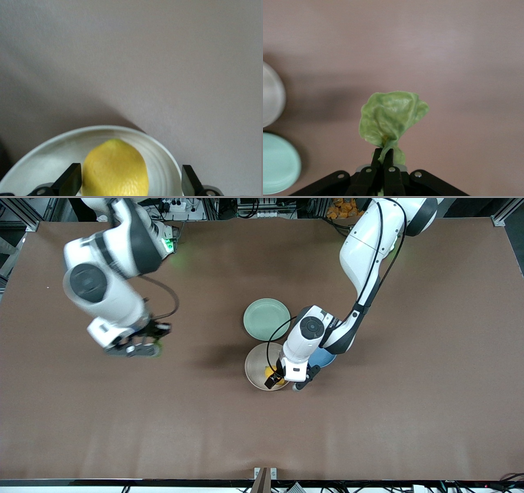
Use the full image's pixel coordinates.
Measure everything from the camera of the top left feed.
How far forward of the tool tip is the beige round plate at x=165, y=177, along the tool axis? ~3.8 centimetres.
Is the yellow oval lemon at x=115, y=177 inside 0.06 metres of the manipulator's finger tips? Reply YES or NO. YES.
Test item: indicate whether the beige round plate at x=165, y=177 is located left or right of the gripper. Right.
